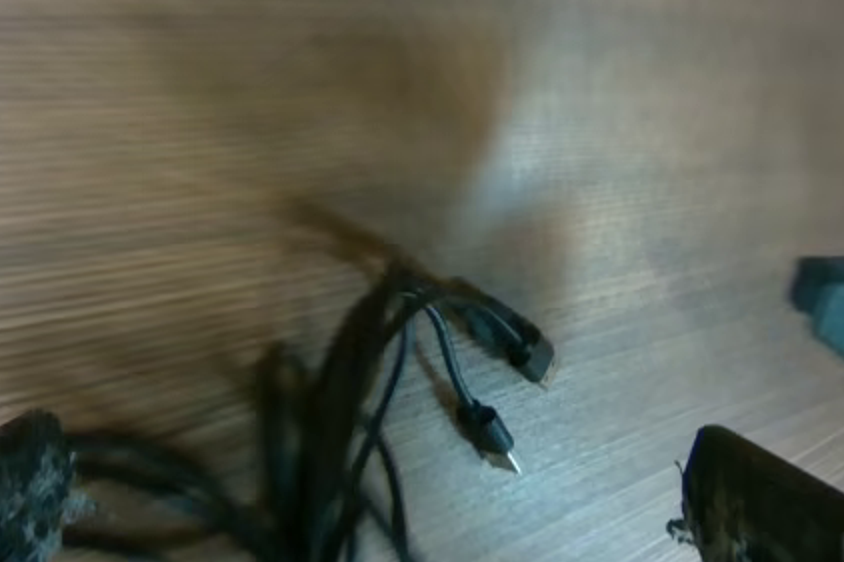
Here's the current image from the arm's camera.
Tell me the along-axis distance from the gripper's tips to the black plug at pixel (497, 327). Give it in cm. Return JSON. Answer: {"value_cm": 11.0}
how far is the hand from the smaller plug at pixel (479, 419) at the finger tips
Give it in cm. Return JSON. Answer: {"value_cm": 13.5}
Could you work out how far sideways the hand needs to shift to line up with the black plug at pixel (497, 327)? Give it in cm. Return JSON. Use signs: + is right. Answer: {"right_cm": 3.8}
